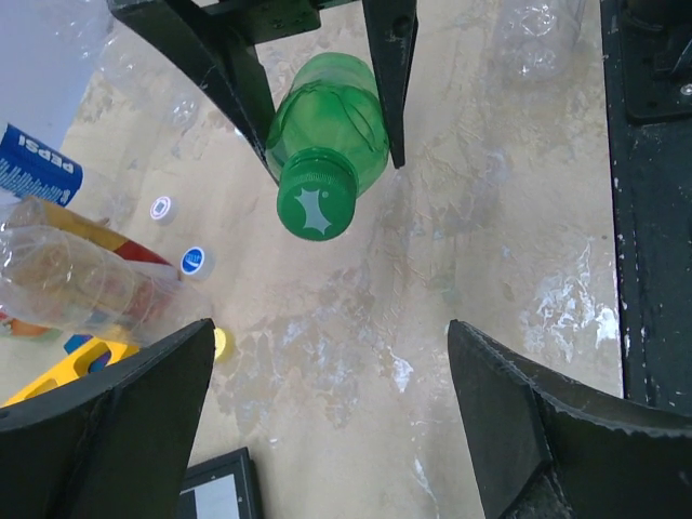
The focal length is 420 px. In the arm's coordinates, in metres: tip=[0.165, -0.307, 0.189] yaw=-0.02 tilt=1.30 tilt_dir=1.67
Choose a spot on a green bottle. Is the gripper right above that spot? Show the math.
Green bottle: at (330, 119)
Going straight down, the gripper lands at: (440, 394)
Error right in the picture: about 0.001 m
Error up in the picture: about 0.093 m
Picture right, in the arm's axes = (cos(yaw), sin(yaw)) = (cos(-0.02), sin(-0.02)) = (1.000, -0.020)
Picture up, in the arm's axes = (-sin(yaw), cos(yaw)) = (0.020, 1.000)
Move = error right * picture right + error up * picture up = 0.001 * (1.000, -0.020) + 0.093 * (0.020, 1.000) = (0.003, 0.093) m
Target = tip + move = (0.165, -0.307) + (0.003, 0.093) = (0.168, -0.214) m
Distance to move = sqrt(0.003^2 + 0.093^2) = 0.093 m
Lined up (within 0.02 m)? 0.093 >= 0.02, so no
